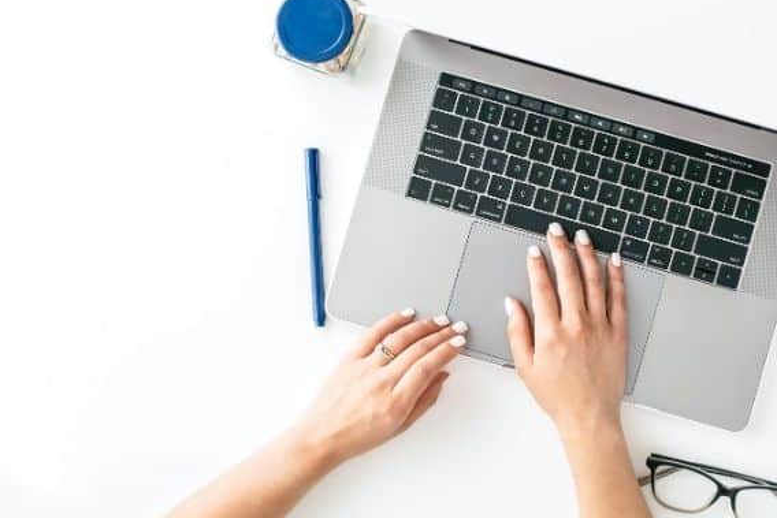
The real width of the blue pen is roughly 10 millimeters.
Of the blue pen and the laptop keyboard, the one you would call bigger is the laptop keyboard.
Looking through the camera, the laptop keyboard is about 1009 millimeters away.
